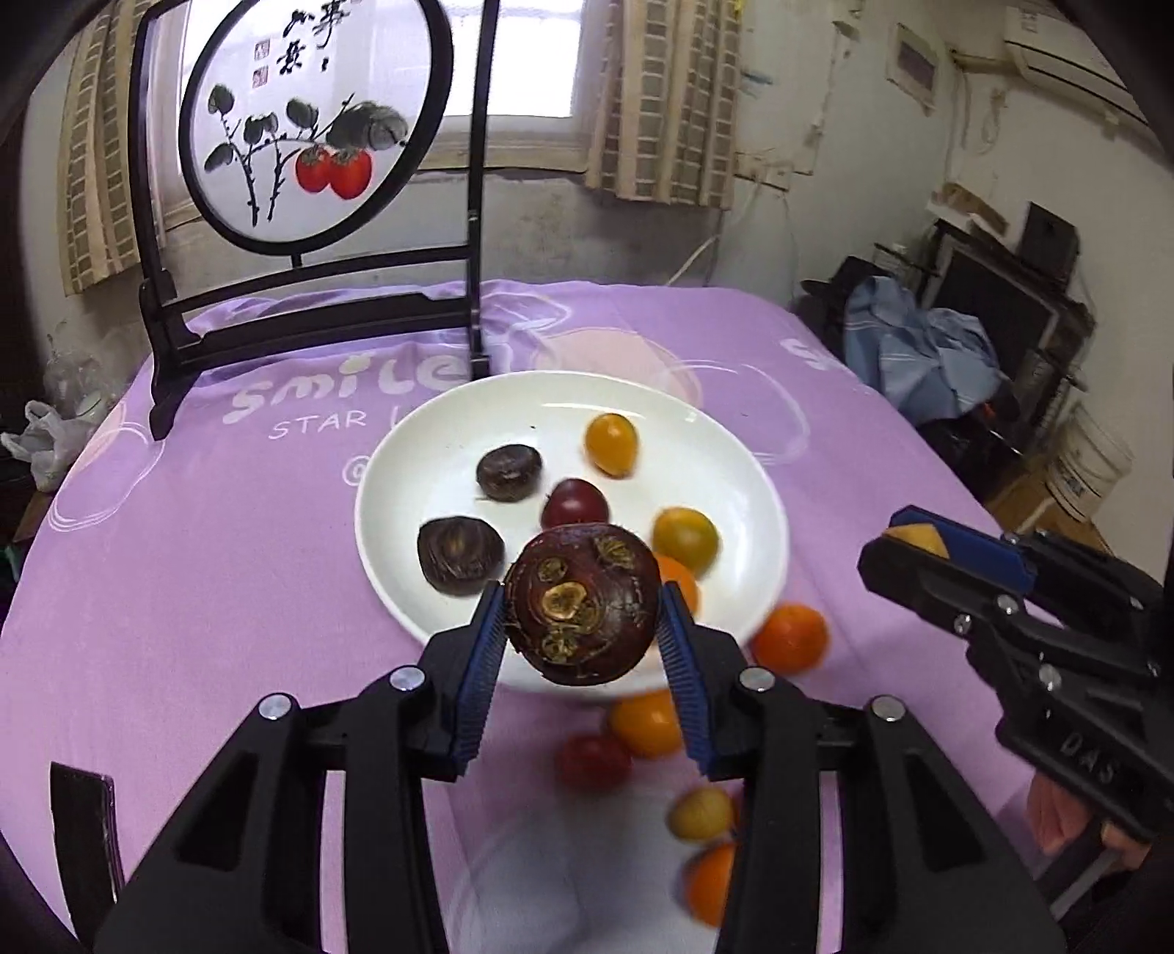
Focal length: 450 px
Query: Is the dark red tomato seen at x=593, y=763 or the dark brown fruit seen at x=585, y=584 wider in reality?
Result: The dark brown fruit.
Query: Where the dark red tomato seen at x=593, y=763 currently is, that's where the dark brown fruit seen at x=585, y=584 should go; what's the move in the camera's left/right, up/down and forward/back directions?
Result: Right 0.4 cm, down 9.0 cm and forward 5.3 cm.
